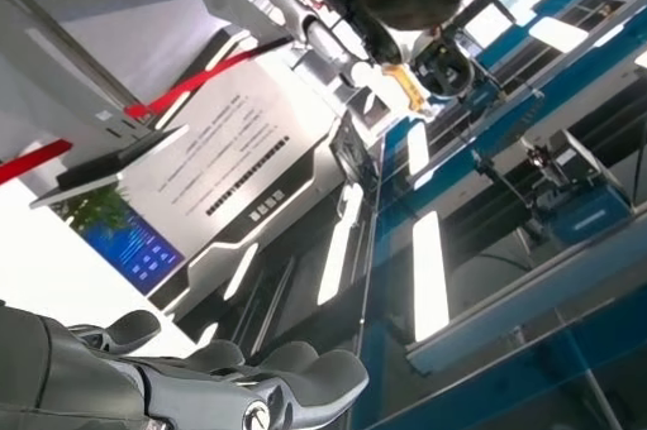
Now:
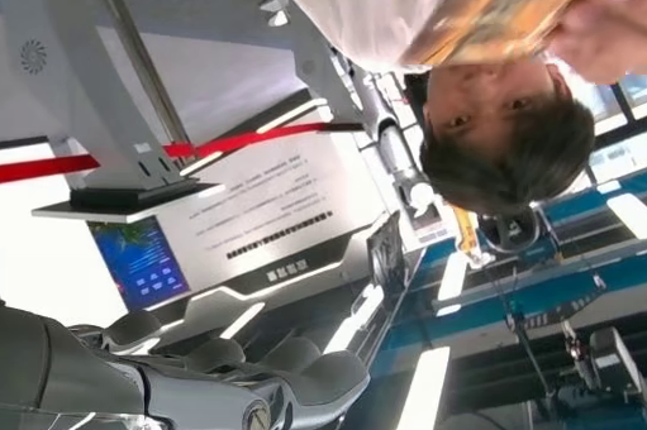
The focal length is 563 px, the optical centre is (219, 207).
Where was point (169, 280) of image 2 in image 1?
[161, 256]
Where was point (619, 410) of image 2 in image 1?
[589, 194]
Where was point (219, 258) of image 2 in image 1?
[201, 218]
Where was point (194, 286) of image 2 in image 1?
[187, 253]
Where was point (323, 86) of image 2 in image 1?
[238, 16]
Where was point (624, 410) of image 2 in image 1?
[593, 192]
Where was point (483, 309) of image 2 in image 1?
[453, 167]
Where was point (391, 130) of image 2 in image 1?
[315, 26]
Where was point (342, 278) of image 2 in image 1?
[319, 193]
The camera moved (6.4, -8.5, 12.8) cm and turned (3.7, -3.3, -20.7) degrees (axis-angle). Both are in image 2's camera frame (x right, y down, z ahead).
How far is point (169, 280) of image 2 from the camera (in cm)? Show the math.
Same point in image 1: (161, 256)
Lens distortion: small
Without the rotation = (161, 256) rotated by (-3.7, 3.3, 20.7) degrees = (173, 274)
Parallax in y = 274 - 280 = -6 px, too small to triangulate
Depth by eye ≈ 927.9 cm
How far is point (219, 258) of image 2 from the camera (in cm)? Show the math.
Same point in image 1: (201, 218)
Lens distortion: small
Without the rotation = (201, 218) rotated by (-3.7, 3.3, 20.7) degrees = (223, 252)
Parallax in y = 252 - 258 = -6 px, too small to triangulate
Depth by eye ≈ 881.2 cm
